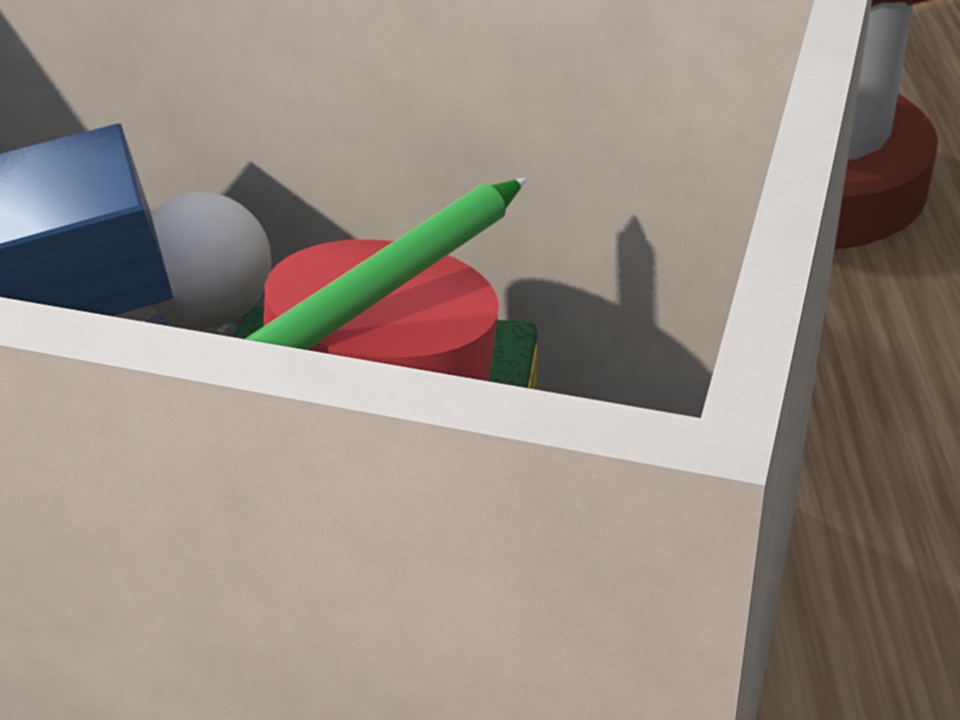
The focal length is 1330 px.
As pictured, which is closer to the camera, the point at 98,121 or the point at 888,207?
the point at 98,121

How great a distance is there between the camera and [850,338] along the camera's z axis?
0.546 m

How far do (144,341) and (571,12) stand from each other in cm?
18.6

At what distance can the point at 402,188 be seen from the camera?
423mm

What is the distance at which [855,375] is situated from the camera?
0.529 m

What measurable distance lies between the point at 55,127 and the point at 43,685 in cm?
21.6

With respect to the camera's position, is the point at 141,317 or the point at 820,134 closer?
the point at 820,134

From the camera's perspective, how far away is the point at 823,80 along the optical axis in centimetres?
27.6

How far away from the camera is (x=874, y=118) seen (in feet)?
1.875

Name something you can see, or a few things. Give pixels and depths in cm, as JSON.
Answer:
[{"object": "ball", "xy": [210, 259], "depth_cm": 40.0}]

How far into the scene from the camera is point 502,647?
24.0cm

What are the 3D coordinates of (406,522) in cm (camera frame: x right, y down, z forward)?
(-1.2, 2.7, 22.5)

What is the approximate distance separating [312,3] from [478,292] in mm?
104

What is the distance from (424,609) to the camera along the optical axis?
0.240 m

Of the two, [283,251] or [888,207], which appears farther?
[888,207]

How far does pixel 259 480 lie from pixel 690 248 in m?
0.210

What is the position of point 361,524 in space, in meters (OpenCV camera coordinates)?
(-0.020, 0.028, 0.229)

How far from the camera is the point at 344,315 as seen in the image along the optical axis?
0.322 metres
